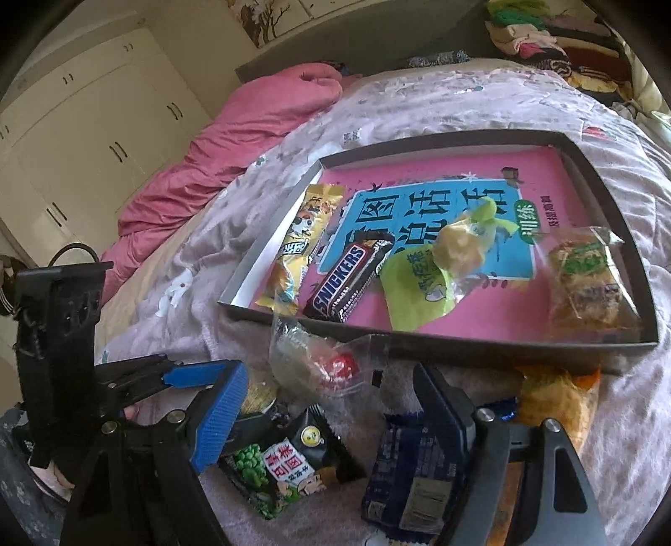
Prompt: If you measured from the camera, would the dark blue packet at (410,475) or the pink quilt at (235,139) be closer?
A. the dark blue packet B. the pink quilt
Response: A

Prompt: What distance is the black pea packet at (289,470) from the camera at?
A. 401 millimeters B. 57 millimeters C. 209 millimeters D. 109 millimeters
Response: D

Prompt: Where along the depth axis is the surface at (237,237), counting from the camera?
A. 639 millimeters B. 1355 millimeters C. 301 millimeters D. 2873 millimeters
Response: C

